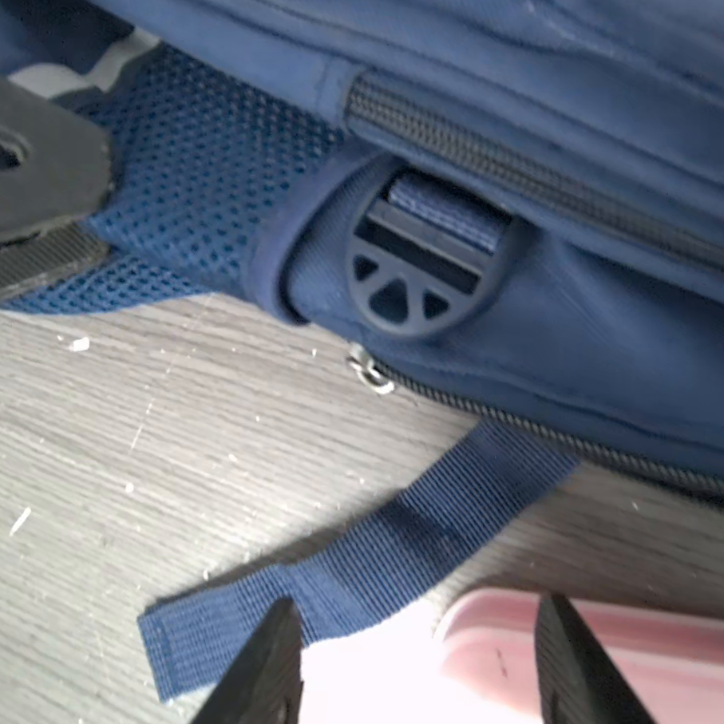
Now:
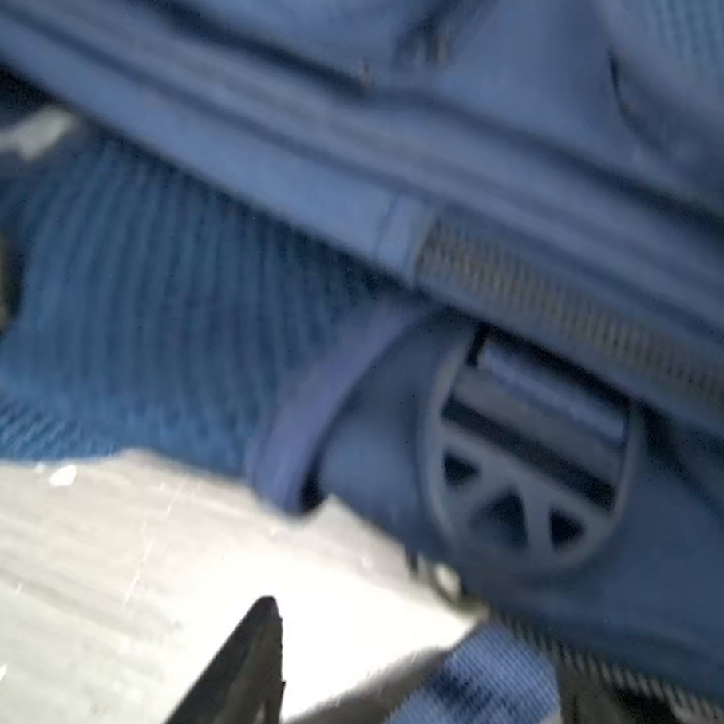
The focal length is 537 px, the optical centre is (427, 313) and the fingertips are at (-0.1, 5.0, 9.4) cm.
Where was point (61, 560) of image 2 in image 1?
[77, 416]
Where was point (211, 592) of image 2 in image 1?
[203, 442]
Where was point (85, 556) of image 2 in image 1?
[97, 413]
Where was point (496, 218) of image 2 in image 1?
[404, 72]
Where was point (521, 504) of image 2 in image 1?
[405, 289]
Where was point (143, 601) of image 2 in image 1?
[145, 450]
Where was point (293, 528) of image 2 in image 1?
[273, 385]
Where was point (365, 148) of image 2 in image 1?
[310, 22]
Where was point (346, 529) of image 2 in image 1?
[320, 386]
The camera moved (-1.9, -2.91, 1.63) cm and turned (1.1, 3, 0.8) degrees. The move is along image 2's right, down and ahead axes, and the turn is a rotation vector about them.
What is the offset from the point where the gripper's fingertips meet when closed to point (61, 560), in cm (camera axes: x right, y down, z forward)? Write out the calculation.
Same point in image 1: (77, 416)
Lens distortion: small
Without the rotation = (77, 416) rotated by (-1.1, -3, -0.8) degrees = (36, 436)
Disparity in y = 436 - 560 = -124 px
Pixels from centre = 436 - 313 = 123 px
Depth = (focal length * move down - pixels from centre * move ahead) / disparity = (537 * (-2.91) - 123 * 1.63) / (-124) = (-1562.67 - 200.49) / (-124) = -1763.16 / (-124) = 14.2 cm
Right of the camera ≈ -9.7 cm
Down from the camera ≈ 6.1 cm
Offset = (right, down, depth) - fingertips = (-9.7, 6.1, 14.2) - (-0.1, 5.0, 9.4) = (-9.6, 1.1, 4.8) cm
Between the fingers? no
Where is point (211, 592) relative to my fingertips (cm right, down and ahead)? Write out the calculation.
Same point in image 1: (203, 442)
Lens distortion: small
Without the rotation = (203, 442) rotated by (-1.1, -3, -0.8) degrees = (170, 460)
Disparity in y = 460 - 592 = -132 px
Pixels from centre = 460 - 313 = 147 px
Depth = (focal length * move down - pixels from centre * move ahead) / disparity = (537 * (-2.91) - 147 * 1.63) / (-132) = (-1562.67 - 239.61) / (-132) = -1802.28 / (-132) = 13.7 cm
Right of the camera ≈ -5.5 cm
Down from the camera ≈ 6.6 cm
Offset = (right, down, depth) - fingertips = (-5.5, 6.6, 13.7) - (-0.1, 5.0, 9.4) = (-5.4, 1.6, 4.3) cm
Between the fingers? no
